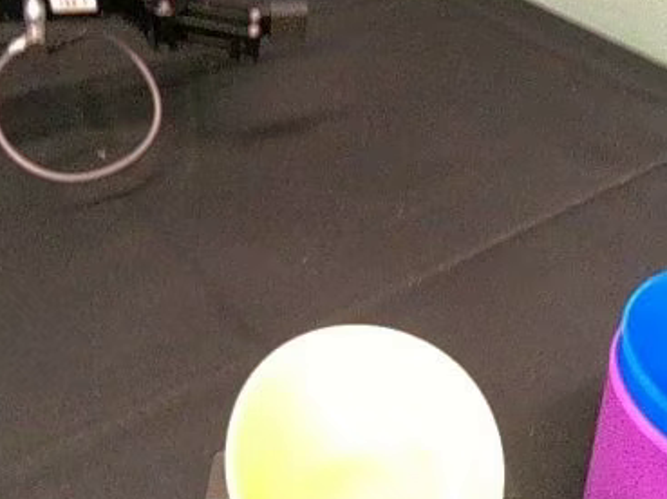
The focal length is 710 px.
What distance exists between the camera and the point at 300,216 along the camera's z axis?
0.366m

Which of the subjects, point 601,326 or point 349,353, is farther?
point 601,326

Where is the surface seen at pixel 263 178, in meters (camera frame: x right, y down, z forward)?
(-0.039, -0.039, 0.391)

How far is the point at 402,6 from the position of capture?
1.842 ft

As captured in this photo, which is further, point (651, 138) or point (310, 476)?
point (651, 138)

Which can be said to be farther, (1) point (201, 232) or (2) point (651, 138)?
(2) point (651, 138)

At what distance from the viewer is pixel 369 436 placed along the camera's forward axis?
0.178 m

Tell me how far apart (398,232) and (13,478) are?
0.664 feet

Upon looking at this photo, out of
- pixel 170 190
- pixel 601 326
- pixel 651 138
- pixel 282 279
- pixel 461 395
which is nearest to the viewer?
pixel 461 395

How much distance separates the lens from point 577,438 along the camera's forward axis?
266mm

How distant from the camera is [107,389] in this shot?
0.927 feet

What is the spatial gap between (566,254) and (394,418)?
19.8 cm

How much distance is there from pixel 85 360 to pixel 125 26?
0.328 m

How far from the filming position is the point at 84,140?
1.374 ft

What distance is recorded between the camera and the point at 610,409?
7.49 inches

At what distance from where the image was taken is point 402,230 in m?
0.357

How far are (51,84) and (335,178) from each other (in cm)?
21.8

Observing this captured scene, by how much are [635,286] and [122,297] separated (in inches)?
9.19

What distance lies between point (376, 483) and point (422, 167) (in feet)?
0.793

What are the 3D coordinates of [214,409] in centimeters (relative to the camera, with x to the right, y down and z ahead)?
(-4.7, 6.3, 27.6)

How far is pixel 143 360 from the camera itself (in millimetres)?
294

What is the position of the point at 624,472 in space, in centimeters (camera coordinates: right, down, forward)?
(7.8, 6.0, 19.1)

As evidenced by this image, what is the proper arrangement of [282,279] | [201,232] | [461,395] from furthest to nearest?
[201,232], [282,279], [461,395]
